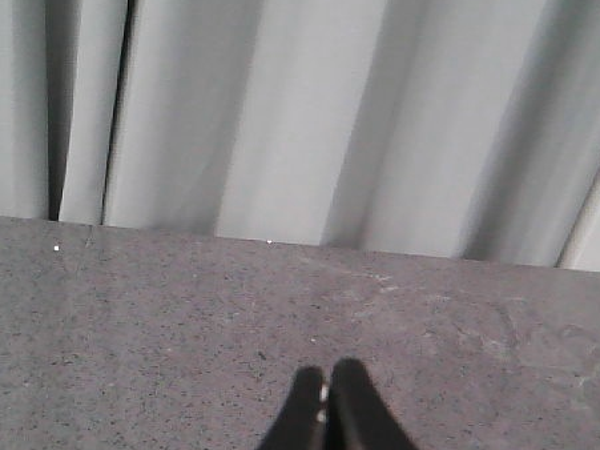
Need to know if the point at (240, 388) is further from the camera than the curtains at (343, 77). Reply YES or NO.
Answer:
NO
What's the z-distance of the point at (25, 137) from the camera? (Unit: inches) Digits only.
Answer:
25.2
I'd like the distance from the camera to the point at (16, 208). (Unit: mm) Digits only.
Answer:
675
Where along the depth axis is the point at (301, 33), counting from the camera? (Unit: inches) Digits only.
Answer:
25.4
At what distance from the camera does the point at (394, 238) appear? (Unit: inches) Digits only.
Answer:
30.9
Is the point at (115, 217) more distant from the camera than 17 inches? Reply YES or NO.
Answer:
YES
